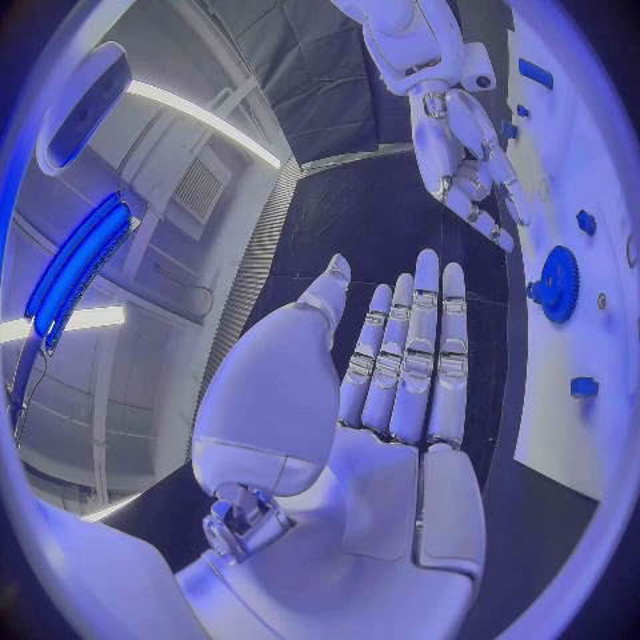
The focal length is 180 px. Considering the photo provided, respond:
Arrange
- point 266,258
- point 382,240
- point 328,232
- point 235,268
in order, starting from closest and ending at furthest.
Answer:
point 382,240 < point 328,232 < point 266,258 < point 235,268

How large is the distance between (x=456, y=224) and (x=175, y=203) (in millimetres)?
2317

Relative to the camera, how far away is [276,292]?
1.136 m

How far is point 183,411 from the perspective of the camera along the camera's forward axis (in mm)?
1509

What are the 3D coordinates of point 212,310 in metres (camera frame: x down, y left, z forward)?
(-0.104, 1.124, 1.650)

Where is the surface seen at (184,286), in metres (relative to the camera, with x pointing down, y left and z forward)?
(-0.315, 1.479, 1.596)

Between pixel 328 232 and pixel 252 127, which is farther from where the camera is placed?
pixel 252 127

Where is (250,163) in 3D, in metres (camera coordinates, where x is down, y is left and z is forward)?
(-1.650, 0.941, 1.891)

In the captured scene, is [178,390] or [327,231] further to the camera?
[178,390]

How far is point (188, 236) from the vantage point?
1553mm

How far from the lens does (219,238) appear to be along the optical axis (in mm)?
1758

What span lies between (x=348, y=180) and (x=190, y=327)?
1.885m

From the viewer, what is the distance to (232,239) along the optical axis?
5.832ft

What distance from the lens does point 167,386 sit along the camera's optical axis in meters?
1.447

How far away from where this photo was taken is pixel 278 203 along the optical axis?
4.755ft

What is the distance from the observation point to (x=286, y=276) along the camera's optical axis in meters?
1.126

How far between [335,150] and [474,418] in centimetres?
149.0

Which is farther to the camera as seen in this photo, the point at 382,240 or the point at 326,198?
the point at 326,198

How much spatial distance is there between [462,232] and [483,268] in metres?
0.166

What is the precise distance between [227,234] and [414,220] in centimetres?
187.5

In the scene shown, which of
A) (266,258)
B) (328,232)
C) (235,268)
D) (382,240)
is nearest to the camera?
(382,240)

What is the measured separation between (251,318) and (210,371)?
0.667m

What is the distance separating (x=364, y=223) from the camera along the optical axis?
915 mm
